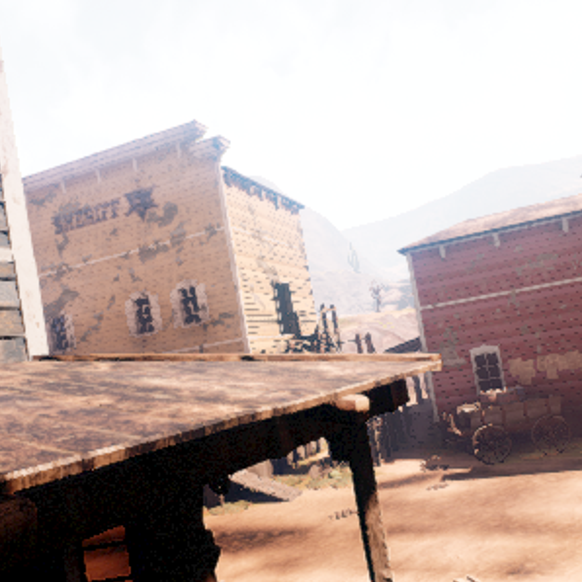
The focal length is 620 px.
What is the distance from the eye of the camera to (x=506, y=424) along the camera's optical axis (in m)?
18.3

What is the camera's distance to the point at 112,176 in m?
24.2

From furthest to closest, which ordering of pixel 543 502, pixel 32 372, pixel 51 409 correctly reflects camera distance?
pixel 543 502 → pixel 32 372 → pixel 51 409

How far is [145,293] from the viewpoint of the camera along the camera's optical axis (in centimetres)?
2342

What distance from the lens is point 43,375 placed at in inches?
149

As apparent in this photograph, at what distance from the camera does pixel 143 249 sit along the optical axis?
23590mm

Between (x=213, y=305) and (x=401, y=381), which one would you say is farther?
(x=213, y=305)

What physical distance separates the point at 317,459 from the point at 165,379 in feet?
68.7

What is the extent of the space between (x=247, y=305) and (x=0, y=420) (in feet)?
65.5

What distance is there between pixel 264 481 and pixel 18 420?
55.4 feet

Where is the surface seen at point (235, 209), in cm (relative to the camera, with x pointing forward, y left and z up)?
(2322, 204, 289)

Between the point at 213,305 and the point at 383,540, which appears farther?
the point at 213,305

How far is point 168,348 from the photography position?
23.0 meters

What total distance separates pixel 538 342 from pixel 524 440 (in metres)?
3.28

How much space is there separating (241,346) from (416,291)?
21.1ft

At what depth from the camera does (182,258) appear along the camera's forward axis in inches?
904

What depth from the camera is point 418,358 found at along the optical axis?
17.2ft

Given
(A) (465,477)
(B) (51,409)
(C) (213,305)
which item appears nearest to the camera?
(B) (51,409)

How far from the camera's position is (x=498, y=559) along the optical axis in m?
10.4

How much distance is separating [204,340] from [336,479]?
717 cm

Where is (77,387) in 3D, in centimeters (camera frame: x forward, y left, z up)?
(336, 116, -53)

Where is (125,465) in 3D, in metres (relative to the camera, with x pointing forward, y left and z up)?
(2.48, 0.67, -0.71)

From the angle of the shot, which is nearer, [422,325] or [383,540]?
[383,540]
